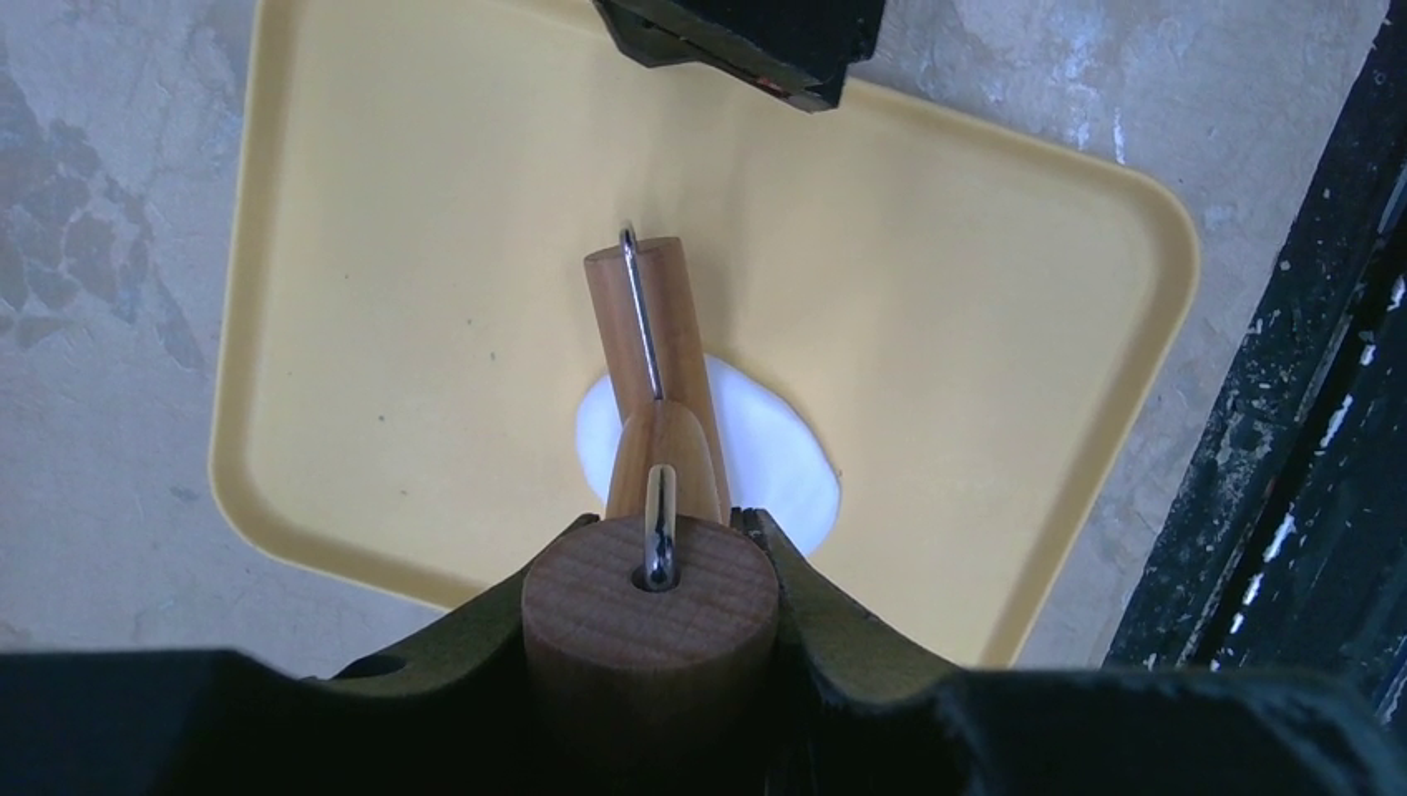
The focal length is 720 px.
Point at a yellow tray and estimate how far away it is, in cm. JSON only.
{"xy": [415, 199], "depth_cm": 24.2}
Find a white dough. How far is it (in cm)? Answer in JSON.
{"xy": [780, 453], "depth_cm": 25.0}
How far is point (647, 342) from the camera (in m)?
0.201
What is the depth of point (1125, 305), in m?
0.239
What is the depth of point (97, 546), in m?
0.288
